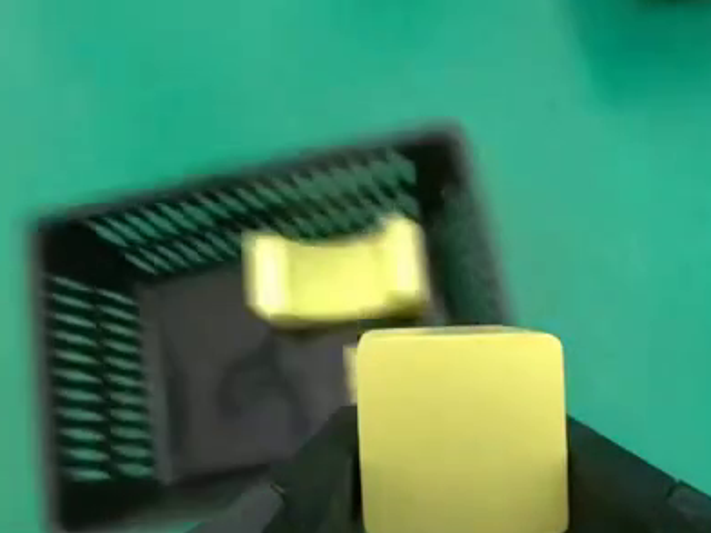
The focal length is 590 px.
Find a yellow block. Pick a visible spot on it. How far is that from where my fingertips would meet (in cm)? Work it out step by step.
Where the fingertips would meet: at (447, 431), depth: about 10.9 cm
Yellow block: at (461, 383), depth: about 8.3 cm
Ahead = object depth - fingertip depth = 8.3 - 10.9 = -2.6 cm
Right of the fingertips: about -0.1 cm
Down from the fingertips: about -1.1 cm
Total distance = sqrt(ahead^2 + right^2 + down^2) = sqrt((-2.6)^2 + (-0.1)^2 + (-1.1)^2) = 2.8 cm
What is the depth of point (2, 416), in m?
0.228
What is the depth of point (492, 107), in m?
0.236
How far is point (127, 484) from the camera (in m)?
0.203
